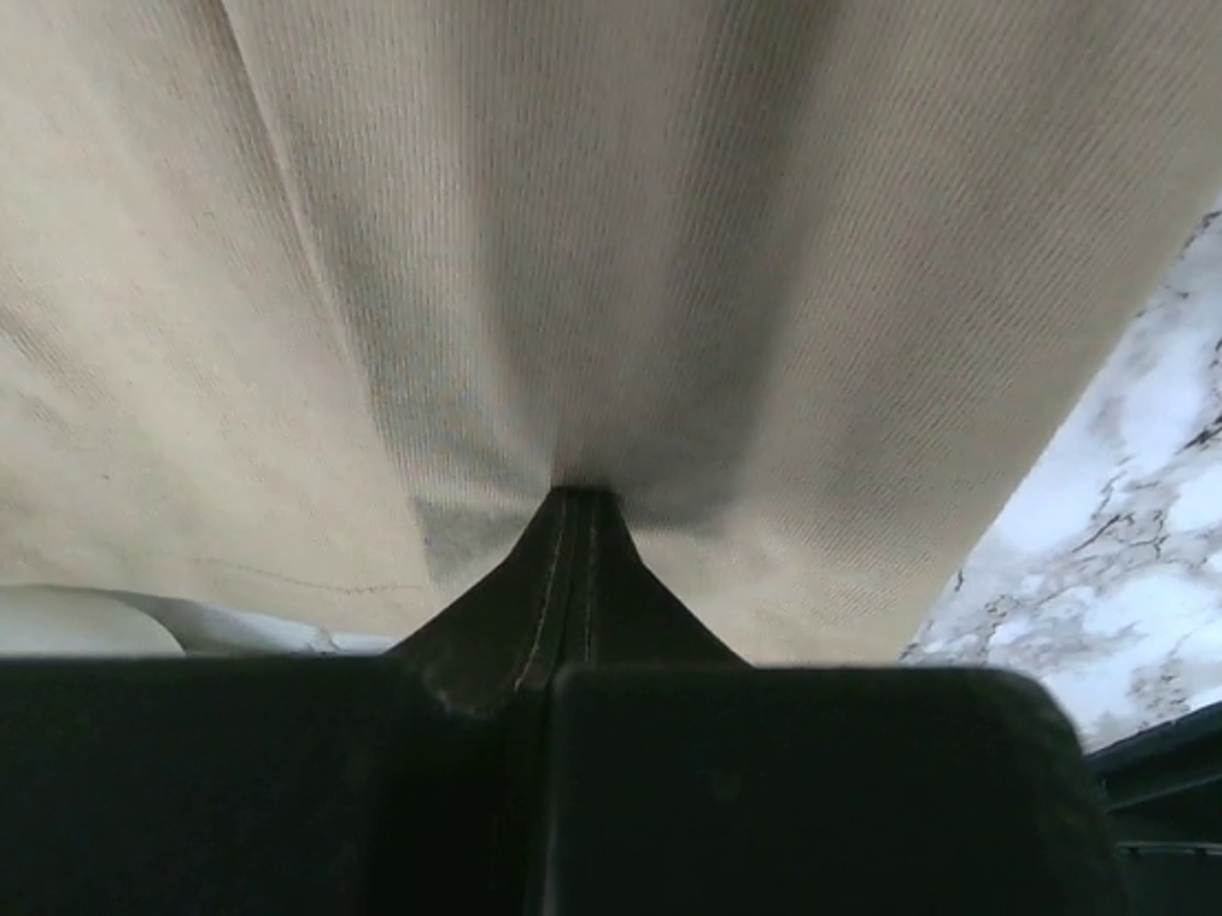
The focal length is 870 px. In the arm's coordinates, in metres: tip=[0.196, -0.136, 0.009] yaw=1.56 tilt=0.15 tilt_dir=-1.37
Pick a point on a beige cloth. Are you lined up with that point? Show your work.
Beige cloth: pixel (368, 201)
Going straight down, the gripper lands at: (585, 506)
Offset right in the image ~ -0.024 m
Offset up in the image ~ 0.064 m
Image right, in the arm's axes = (cos(yaw), sin(yaw)) = (cos(1.56), sin(1.56)) = (0.011, 1.000)
Image up, in the arm's axes = (-sin(yaw), cos(yaw)) = (-1.000, 0.011)
Move = offset right * image right + offset up * image up = -0.024 * (0.011, 1.000) + 0.064 * (-1.000, 0.011) = (-0.064, -0.023) m
Target = tip + move = (0.196, -0.136) + (-0.064, -0.023) = (0.132, -0.159) m
Length of the move = sqrt((-0.064)**2 + (-0.023)**2) = 0.068 m
Lined up (within 0.02 m)? 0.068 >= 0.02, so no
